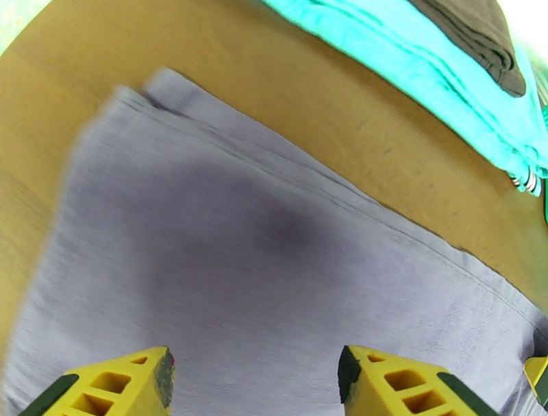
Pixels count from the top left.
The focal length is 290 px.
- Is point (378, 173) set back farther from the camera than point (221, 269)?
- Yes.
- Could you estimate how far point (53, 375) is from the camera in millimetres? Roughly is fine.
- Approx. 105 mm.
- For my depth test, please say which of point (42, 318) and point (375, 183) is the farther object.
- Point (375, 183).
- how far point (309, 278) from point (221, 269)
Give it in millimetres. Roughly is fine.
- Approx. 44 mm.
- Checking: how far is point (87, 161) from my camera right now in millimetres? Roughly is fine.
- Approx. 121 mm.
